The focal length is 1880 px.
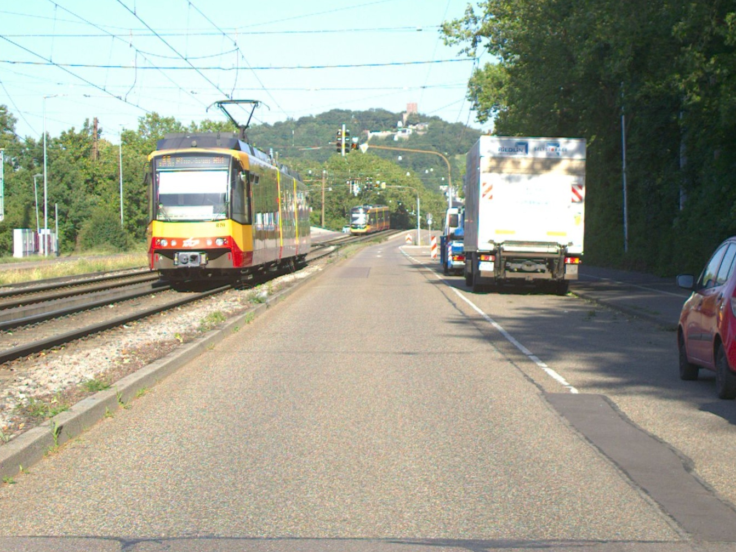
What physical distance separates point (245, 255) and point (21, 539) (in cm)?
3585

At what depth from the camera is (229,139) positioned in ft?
151

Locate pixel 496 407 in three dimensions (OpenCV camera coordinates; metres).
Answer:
(1.12, 1.14, 16.42)

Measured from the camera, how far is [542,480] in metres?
11.6

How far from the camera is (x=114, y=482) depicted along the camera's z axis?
1111cm

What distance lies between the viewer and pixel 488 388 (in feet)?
60.0

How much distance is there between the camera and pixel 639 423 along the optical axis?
15238 mm

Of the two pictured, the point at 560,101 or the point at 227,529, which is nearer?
the point at 227,529

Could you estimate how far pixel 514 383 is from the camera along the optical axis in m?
19.1

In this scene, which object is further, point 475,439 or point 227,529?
point 475,439

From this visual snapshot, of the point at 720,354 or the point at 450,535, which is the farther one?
the point at 720,354

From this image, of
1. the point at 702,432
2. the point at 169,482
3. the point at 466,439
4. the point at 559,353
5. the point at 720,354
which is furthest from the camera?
the point at 559,353

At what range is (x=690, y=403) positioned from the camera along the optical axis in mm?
17135

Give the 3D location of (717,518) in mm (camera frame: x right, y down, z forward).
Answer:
(1859, 1283, 10090)

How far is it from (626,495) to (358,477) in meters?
1.65

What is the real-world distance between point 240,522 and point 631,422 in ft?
20.5

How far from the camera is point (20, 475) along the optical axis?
36.3 ft

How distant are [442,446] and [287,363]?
7921 mm

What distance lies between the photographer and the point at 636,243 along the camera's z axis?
68310 millimetres

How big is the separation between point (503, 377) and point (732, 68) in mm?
21476

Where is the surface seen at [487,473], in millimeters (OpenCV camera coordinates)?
(750, 1233, 11852)

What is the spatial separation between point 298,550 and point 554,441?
5.21 m

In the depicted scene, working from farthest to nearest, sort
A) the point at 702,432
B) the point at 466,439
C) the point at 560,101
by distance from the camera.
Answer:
the point at 560,101 → the point at 702,432 → the point at 466,439
